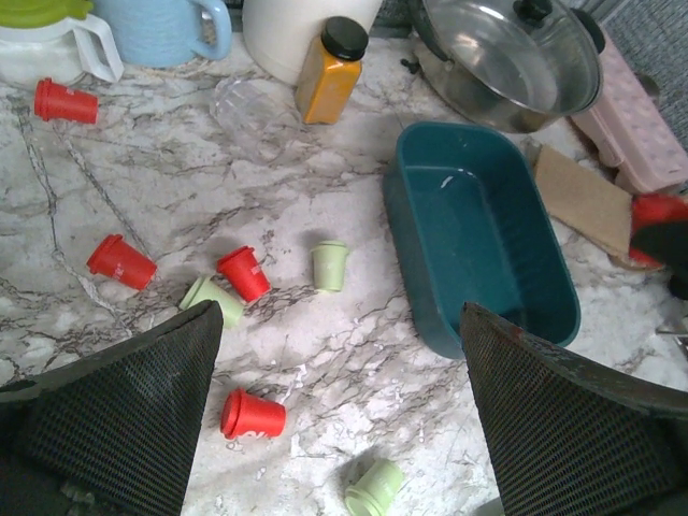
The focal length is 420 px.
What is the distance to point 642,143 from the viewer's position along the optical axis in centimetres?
57.1

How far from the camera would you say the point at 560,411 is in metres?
0.08

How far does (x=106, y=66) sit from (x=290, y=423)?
34.9 centimetres

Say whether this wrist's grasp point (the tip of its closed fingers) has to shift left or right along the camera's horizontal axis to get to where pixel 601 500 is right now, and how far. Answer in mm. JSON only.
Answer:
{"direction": "right", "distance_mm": 49}

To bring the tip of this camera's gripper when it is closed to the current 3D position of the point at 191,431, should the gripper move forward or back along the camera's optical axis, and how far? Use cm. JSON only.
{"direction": "back", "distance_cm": 2.6}

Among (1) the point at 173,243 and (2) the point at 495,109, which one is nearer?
(1) the point at 173,243

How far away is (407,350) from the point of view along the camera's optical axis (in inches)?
15.75

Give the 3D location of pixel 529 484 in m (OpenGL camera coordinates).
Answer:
(0.041, -0.049, -0.092)

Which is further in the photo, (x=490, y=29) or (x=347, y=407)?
(x=490, y=29)

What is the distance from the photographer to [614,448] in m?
0.06

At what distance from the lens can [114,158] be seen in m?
0.37

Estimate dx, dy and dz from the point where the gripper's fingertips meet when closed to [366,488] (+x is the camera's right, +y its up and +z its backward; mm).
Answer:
(23, -154, -164)

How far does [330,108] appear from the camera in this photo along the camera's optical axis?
1.447 feet

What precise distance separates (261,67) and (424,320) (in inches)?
12.92

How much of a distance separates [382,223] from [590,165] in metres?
0.38

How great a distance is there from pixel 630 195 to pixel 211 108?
560 mm

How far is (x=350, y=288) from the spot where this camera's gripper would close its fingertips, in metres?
0.26

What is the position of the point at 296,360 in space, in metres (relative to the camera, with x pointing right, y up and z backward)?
(-0.041, -0.087, -0.361)

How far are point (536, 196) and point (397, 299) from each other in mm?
188

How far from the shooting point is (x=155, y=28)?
0.38 metres

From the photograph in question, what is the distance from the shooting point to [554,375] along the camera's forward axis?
82 mm

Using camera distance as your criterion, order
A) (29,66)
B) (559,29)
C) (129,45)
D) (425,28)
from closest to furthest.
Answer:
(29,66) → (129,45) → (425,28) → (559,29)

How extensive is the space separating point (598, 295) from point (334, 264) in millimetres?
355

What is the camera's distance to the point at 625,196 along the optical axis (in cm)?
57.0

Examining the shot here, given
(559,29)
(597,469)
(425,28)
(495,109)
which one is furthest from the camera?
(559,29)

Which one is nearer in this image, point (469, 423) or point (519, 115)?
point (469, 423)

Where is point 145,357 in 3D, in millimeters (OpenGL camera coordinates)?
(-46, -23, -97)
